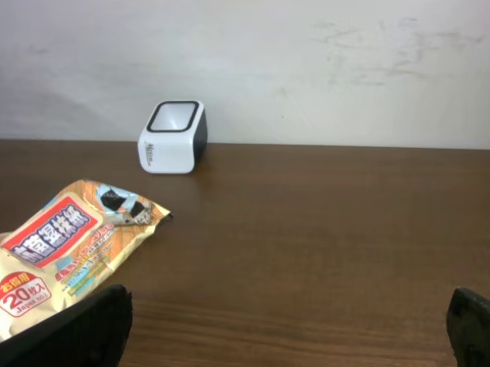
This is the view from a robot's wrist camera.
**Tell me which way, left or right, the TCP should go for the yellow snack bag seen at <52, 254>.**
Left.

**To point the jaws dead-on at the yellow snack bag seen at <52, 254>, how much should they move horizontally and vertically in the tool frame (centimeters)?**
Left: 22.6 cm; down: 12.2 cm.

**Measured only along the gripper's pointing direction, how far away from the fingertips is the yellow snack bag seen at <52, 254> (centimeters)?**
18.3 cm.

